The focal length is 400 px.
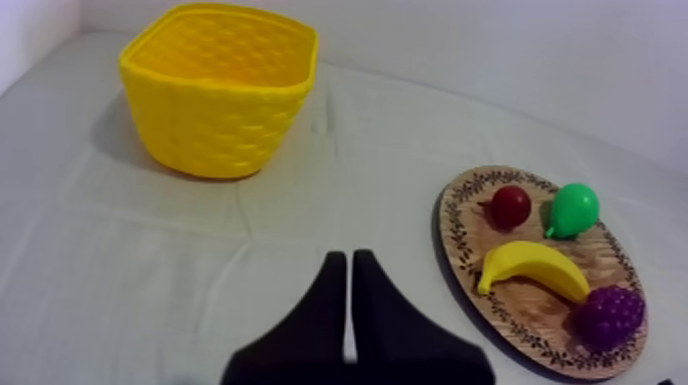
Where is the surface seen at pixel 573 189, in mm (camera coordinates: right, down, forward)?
(305, -7, 461)

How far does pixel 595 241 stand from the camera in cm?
48.0

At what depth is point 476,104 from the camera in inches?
27.66

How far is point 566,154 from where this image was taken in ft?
2.202

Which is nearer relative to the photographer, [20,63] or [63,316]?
[63,316]

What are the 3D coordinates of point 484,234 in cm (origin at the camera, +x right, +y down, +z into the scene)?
(15.8, 4.4, 42.2)

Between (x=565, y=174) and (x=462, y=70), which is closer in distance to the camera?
(x=565, y=174)

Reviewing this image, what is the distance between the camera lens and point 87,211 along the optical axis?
0.320 meters

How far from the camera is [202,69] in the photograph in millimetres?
492

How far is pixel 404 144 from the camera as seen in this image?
0.534 metres

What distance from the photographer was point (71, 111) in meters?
0.418

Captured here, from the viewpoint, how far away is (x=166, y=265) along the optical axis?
0.307m

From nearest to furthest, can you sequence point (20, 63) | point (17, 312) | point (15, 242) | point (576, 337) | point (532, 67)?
point (17, 312) → point (15, 242) → point (576, 337) → point (20, 63) → point (532, 67)

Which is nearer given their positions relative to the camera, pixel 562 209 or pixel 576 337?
pixel 576 337

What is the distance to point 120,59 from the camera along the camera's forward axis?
1.039 ft

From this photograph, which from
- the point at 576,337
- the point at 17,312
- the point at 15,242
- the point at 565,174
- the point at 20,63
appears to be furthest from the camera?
the point at 565,174

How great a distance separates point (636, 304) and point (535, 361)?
0.458ft

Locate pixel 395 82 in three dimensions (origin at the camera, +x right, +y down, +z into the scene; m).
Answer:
(0.093, -0.201, 0.681)

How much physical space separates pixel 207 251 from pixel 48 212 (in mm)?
171

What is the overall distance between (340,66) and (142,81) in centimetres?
42.7

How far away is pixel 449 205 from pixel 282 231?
19.0 cm

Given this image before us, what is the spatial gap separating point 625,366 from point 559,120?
22.52 inches

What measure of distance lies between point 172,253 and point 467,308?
0.890 feet
